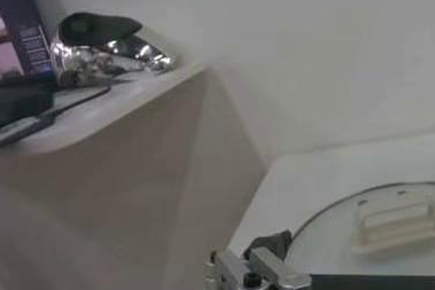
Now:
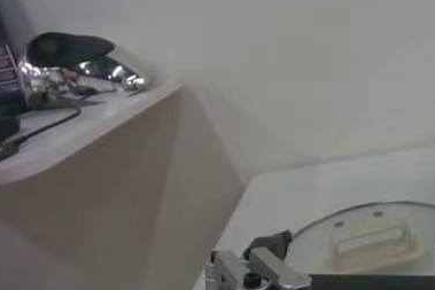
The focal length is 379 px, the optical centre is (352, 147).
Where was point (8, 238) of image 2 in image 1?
[40, 216]
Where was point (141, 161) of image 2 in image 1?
[166, 141]
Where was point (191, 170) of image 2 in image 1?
[214, 151]
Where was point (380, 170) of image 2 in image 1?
[403, 152]
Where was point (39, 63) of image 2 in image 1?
[70, 43]
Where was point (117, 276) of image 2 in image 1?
[142, 255]
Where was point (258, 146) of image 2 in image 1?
[281, 127]
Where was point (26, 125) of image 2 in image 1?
[60, 101]
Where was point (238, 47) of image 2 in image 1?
[262, 28]
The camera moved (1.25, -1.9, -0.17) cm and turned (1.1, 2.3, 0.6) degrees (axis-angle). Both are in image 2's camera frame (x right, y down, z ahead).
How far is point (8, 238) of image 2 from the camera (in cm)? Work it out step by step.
In image 1: (40, 216)
Lens distortion: small
With the camera's turn undone = (40, 216) rotated by (-1.1, -2.3, -0.6) degrees = (13, 230)
Parallax in y = 230 - 238 = -8 px, too small to triangulate
Depth ≈ 80.7 cm
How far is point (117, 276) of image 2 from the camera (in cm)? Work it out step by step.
In image 1: (142, 255)
Lens distortion: small
With the camera's turn undone = (142, 255) rotated by (-1.1, -2.3, -0.6) degrees = (122, 268)
Parallax in y = 268 - 276 = -8 px, too small to triangulate
Depth ≈ 84.2 cm
